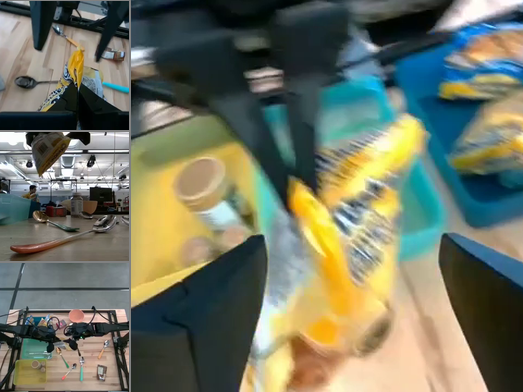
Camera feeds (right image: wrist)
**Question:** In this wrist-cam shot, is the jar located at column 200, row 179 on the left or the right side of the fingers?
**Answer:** Left

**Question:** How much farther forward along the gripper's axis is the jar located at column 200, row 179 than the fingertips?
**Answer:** About 27.9 centimetres

